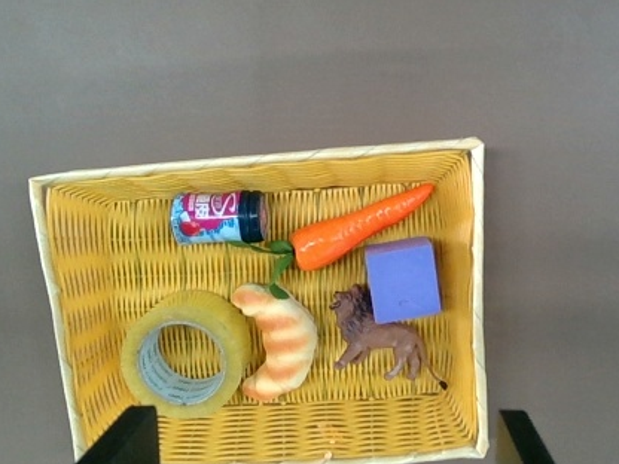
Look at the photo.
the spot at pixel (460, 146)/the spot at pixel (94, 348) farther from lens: the spot at pixel (94, 348)
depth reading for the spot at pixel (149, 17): 55 centimeters
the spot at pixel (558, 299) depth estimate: 55 centimeters
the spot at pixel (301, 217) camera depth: 56 centimeters
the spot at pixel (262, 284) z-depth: 57 centimeters
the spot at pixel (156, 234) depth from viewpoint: 58 centimeters
